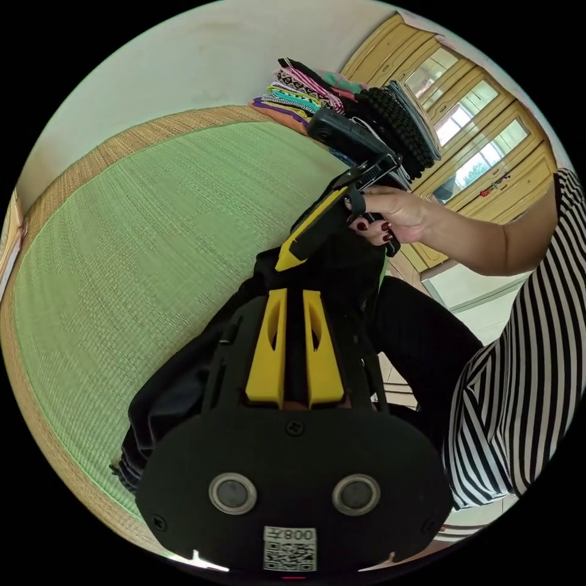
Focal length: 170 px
estimated depth of the spot at pixel column 187, row 333: 7.8 inches.
real distance the spot at pixel column 411, row 278 to the spot at pixel column 176, row 182: 75.7 inches.
the spot at pixel column 234, row 163 depth (from camera): 13.1 inches.
the spot at pixel column 411, row 278 range from camera: 60.5 inches.
